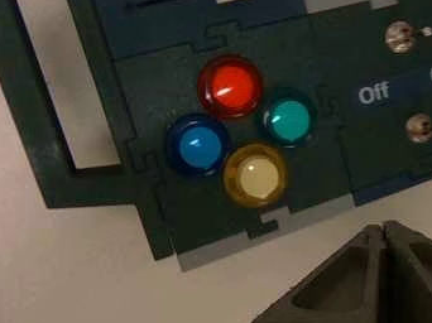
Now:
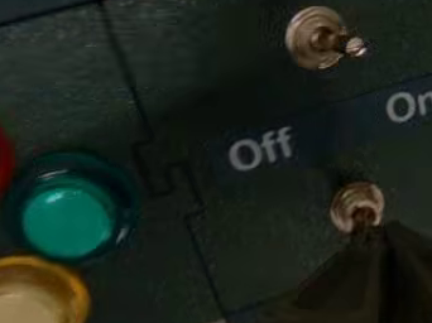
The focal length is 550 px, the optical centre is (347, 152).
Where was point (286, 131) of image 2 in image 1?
[385, 84]
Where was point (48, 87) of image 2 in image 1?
[282, 55]
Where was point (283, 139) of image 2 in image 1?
[384, 88]
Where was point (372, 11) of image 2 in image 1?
[423, 25]
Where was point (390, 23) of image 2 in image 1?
[431, 31]
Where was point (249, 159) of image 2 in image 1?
[368, 98]
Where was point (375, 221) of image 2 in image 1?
[429, 134]
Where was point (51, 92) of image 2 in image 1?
[283, 58]
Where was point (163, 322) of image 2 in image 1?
[322, 192]
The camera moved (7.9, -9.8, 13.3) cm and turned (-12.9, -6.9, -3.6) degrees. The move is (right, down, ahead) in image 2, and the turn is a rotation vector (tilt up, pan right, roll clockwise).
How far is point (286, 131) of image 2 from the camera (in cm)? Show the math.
Same point in image 1: (385, 84)
Lens distortion: small
Corrected for the turn = (385, 84) rotated by (12.9, 6.9, 3.6) degrees = (465, -45)
Shift in x = 465 - 286 = 179 px
Pixels from centre = 465 - 347 = 118 px
Depth = (focal length * move right - pixels from centre * move ahead) / shift = (550 * 7.9 - 118 * 13.3) / 179 = (4345 - 1569.4) / 179 = 2775.6 / 179 = 15.5 cm
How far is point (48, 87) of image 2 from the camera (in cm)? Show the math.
Same point in image 1: (282, 55)
Lens distortion: small
Corrected for the turn = (282, 55) rotated by (12.9, 6.9, 3.6) degrees = (357, -81)
Shift in x = 357 - 48 = 309 px
Pixels from centre = 357 - 347 = 10 px
Depth = (focal length * move right - pixels from centre * move ahead) / shift = (550 * 7.9 - 10 * 13.3) / 309 = (4345 - 133) / 309 = 4212 / 309 = 13.6 cm
